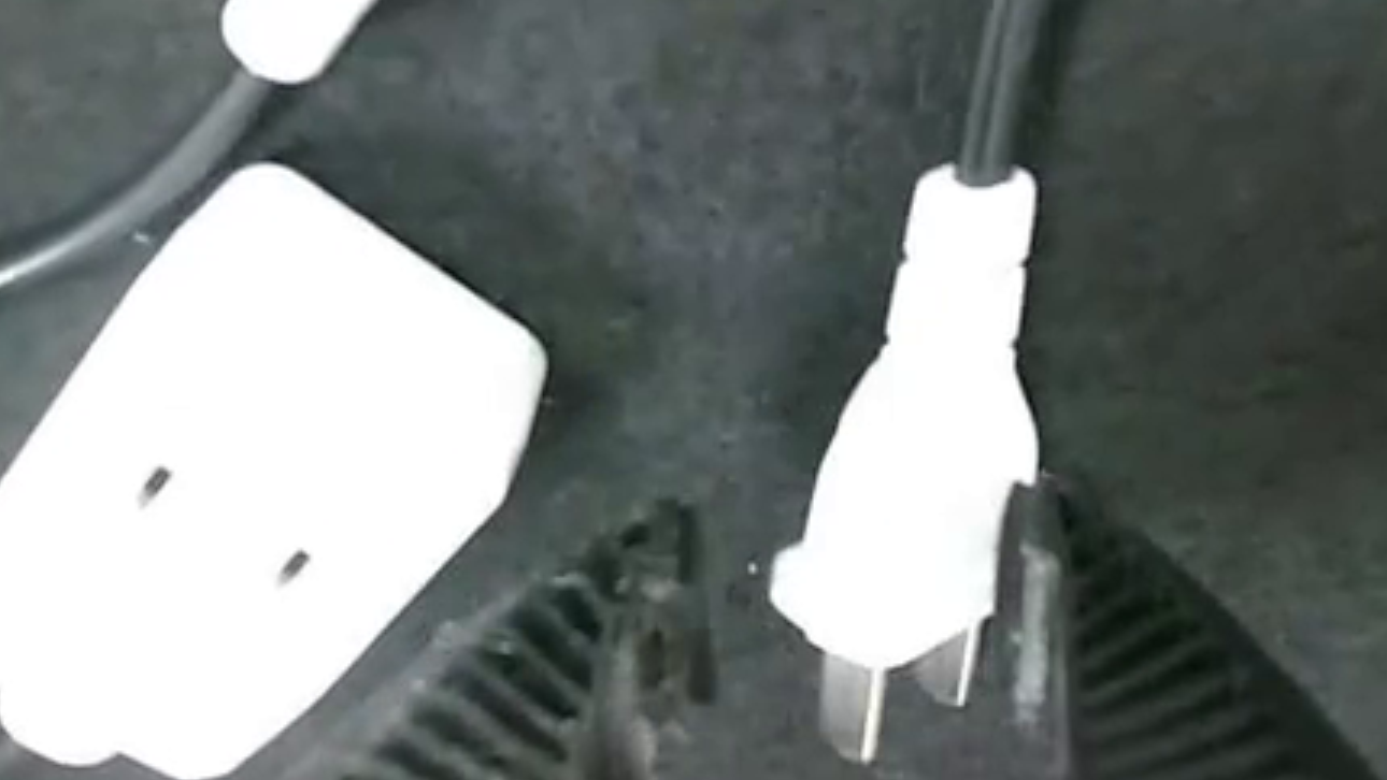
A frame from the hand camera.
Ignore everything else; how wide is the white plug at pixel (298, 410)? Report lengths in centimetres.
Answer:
approximately 2.9 centimetres
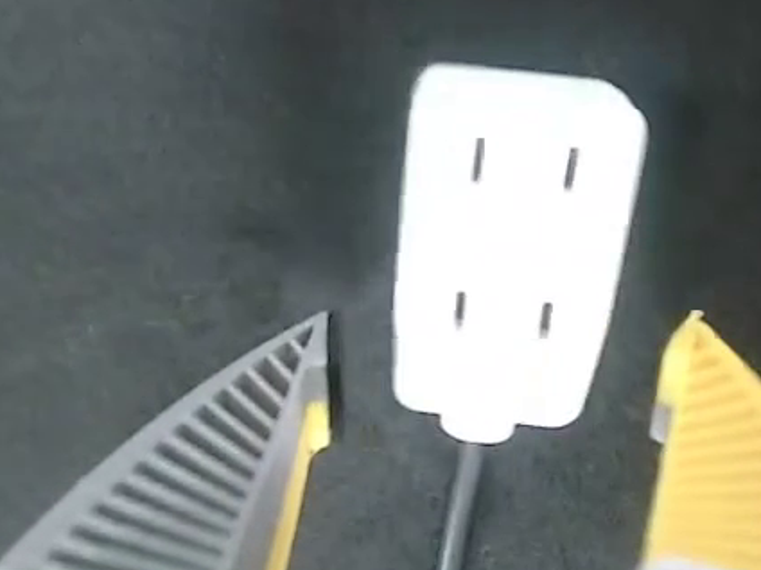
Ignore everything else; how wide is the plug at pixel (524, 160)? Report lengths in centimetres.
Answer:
approximately 2.9 centimetres
